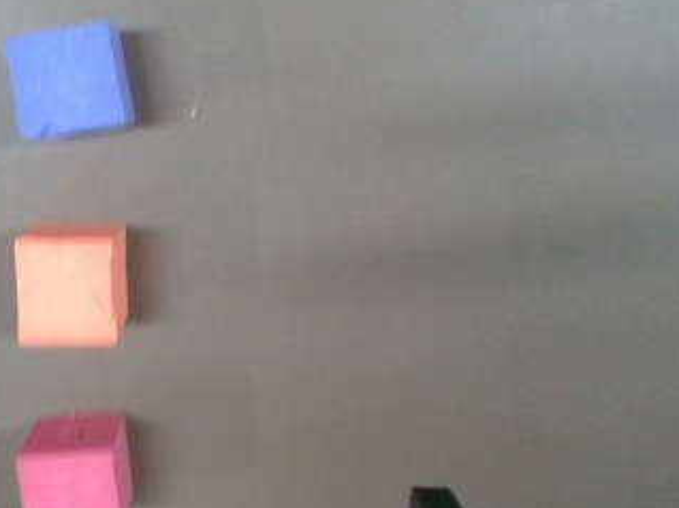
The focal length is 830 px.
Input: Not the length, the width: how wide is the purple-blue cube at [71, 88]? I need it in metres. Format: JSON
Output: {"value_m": 0.06}
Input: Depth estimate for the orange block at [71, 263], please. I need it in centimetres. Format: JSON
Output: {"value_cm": 49}
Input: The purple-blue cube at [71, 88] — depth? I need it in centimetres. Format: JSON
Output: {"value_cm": 47}
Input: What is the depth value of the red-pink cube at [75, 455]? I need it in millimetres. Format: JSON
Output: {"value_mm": 506}
